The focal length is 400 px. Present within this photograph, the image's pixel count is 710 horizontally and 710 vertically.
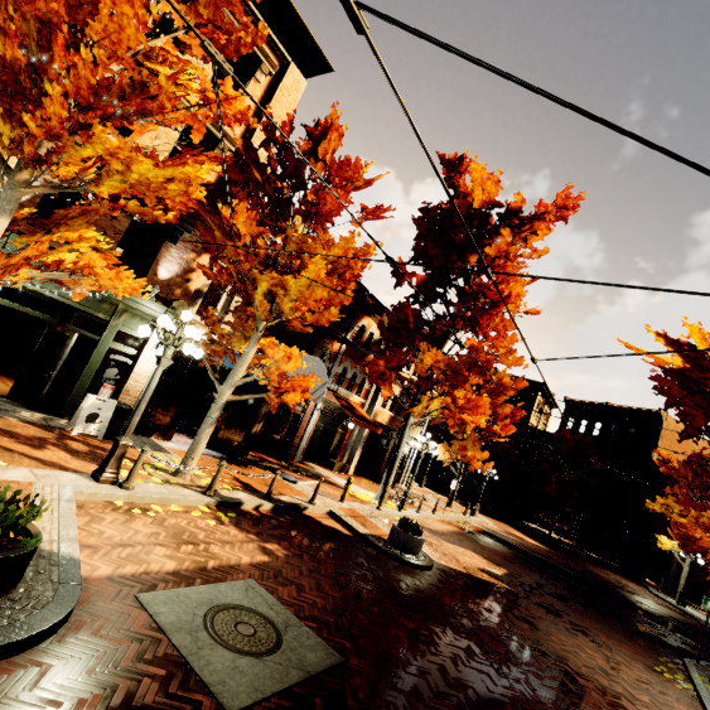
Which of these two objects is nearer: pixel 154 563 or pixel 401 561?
pixel 154 563

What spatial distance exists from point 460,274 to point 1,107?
15297mm

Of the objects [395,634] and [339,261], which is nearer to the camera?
[395,634]

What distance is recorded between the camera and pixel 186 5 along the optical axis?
771 cm

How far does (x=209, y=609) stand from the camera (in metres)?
5.51

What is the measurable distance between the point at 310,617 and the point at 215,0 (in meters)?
11.2

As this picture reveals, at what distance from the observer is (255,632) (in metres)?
5.41

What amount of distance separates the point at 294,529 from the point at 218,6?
11495 mm

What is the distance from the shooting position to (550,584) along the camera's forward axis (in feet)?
52.6

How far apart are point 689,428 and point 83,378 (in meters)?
18.7

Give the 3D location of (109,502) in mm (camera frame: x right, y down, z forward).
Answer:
(-4484, 2696, 7586)

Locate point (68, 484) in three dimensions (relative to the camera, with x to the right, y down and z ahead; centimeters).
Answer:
(-498, 226, 726)

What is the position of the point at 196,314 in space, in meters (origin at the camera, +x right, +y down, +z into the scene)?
(-5.21, -1.34, 13.46)

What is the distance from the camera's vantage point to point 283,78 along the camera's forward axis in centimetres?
1323

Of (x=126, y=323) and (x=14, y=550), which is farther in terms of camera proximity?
(x=126, y=323)

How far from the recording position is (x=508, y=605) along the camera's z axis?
36.1ft

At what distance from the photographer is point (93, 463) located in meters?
8.88

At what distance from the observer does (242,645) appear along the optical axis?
5.06 m

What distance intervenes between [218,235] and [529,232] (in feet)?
47.6

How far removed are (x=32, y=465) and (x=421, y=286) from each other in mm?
18083

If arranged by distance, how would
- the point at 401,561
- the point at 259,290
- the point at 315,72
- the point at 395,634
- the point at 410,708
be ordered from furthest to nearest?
the point at 315,72, the point at 401,561, the point at 259,290, the point at 395,634, the point at 410,708

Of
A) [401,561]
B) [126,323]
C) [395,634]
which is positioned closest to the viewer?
[395,634]

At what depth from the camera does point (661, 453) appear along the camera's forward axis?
29642mm
